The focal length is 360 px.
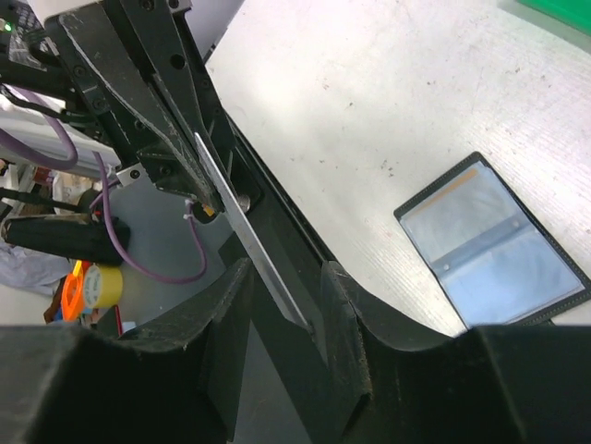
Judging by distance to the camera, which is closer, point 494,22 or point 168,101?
point 168,101

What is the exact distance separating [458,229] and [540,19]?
0.693 feet

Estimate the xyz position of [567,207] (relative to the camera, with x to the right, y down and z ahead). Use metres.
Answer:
(0.231, -0.011, 0.303)

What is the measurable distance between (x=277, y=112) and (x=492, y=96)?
29.0cm

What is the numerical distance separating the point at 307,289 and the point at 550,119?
30.7 centimetres

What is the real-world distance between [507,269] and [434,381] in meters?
0.324

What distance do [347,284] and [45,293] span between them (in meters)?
2.907

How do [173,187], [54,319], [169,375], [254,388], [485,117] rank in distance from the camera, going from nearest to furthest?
[169,375] → [173,187] → [485,117] → [254,388] → [54,319]

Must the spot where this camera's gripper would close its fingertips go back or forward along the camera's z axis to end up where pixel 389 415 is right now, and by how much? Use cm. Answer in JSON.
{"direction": "back", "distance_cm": 9.2}

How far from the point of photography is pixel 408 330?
77mm

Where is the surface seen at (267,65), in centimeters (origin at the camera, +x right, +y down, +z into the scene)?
(-4.1, -24.5, 57.1)

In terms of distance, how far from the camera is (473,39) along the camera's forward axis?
0.375 metres

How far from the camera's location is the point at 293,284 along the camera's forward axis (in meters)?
0.471

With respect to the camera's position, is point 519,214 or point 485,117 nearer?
point 519,214

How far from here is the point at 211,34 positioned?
2.382 ft

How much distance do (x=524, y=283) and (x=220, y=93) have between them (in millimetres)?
540

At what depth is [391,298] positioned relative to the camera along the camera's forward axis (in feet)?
1.268

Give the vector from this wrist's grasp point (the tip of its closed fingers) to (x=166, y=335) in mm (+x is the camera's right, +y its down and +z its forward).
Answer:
(-22, 3, -79)

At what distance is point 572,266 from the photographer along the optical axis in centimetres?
29.3

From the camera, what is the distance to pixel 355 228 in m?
0.428

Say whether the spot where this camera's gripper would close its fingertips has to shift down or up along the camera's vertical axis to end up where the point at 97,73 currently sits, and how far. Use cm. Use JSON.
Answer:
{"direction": "up", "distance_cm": 9.1}

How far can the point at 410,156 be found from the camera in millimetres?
398

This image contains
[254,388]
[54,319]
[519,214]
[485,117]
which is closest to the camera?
[519,214]

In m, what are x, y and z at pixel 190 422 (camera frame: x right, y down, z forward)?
(-0.018, 0.036, 0.064)

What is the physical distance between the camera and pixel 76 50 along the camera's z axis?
186 millimetres

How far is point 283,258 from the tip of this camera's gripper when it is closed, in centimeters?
34.1

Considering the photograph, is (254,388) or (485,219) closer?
(485,219)
